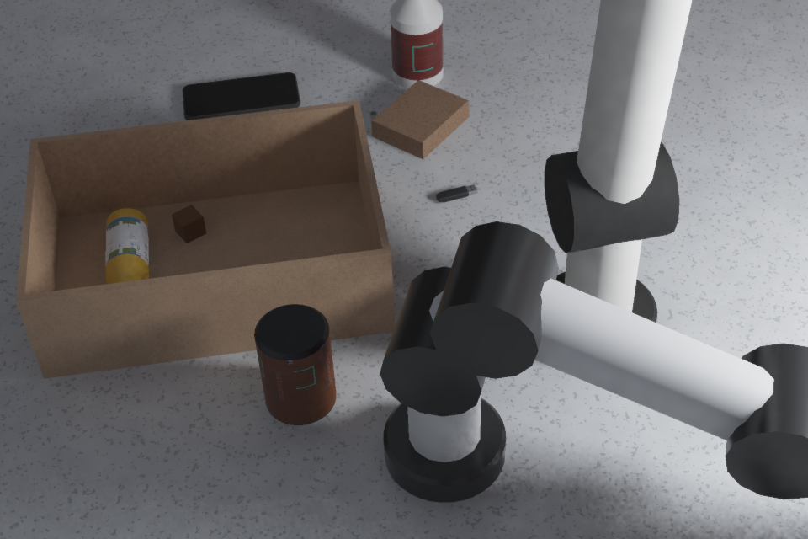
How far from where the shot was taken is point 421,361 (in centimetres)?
110.5

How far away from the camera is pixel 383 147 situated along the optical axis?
1617 millimetres

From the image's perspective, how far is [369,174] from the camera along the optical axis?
1.398m

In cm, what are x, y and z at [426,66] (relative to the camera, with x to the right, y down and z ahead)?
(2.9, -26.6, 167.7)

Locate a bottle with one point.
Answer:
(126, 246)

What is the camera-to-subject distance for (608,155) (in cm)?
116.1

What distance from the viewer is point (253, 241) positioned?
149.9 centimetres

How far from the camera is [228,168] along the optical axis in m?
1.524

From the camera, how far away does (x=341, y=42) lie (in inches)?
70.16

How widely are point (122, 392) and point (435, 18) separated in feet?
2.079

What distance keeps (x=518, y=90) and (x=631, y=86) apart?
611mm

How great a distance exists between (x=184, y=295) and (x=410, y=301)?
278 mm

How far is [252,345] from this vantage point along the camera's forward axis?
137.6cm

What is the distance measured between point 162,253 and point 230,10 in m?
0.507

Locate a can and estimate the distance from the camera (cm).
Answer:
(295, 364), 123.6 cm

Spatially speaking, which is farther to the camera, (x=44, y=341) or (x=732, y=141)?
(x=732, y=141)

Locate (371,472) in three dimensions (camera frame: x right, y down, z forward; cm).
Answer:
(-3.2, 20.1, 126.4)

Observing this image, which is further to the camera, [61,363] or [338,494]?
[61,363]

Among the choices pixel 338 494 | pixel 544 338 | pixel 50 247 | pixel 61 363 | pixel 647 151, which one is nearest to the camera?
pixel 544 338
